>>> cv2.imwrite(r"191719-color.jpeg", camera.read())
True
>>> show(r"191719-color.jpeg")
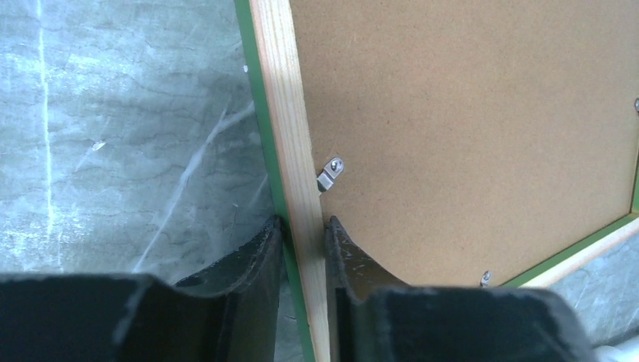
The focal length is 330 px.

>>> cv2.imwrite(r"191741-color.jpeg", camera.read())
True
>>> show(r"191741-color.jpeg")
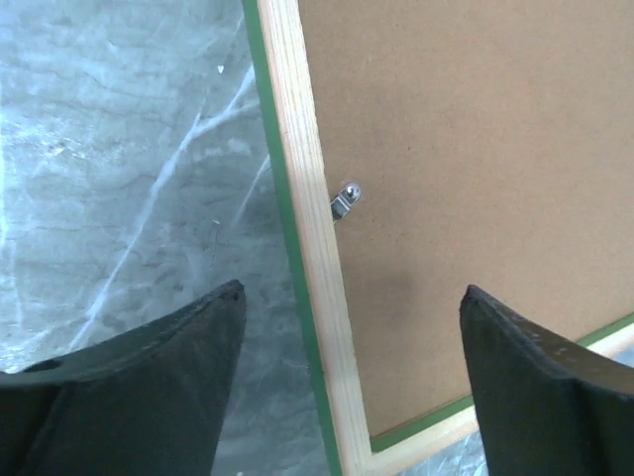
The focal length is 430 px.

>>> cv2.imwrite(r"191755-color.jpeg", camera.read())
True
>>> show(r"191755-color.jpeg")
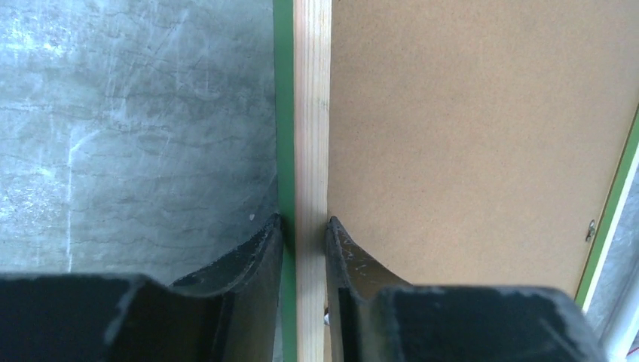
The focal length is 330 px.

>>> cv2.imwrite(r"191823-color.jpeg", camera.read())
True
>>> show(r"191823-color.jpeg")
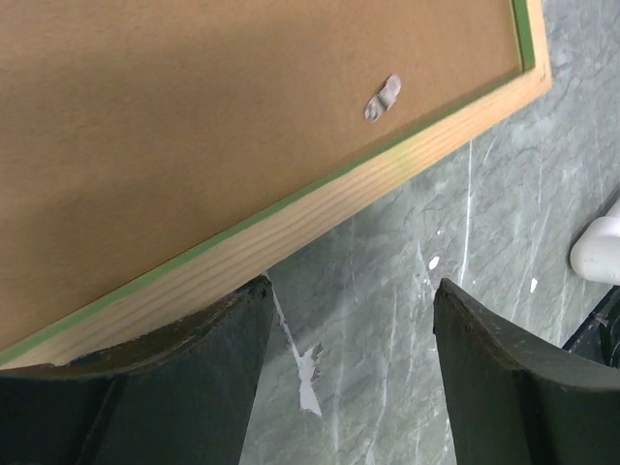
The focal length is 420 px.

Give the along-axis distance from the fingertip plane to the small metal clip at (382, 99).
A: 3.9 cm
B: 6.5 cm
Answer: B
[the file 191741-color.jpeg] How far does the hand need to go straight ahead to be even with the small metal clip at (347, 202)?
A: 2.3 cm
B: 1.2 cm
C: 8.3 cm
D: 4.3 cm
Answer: D
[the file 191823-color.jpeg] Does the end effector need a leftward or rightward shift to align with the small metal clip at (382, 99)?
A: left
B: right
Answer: B
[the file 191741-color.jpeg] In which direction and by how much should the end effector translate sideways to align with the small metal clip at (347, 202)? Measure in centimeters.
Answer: left by 0.4 cm
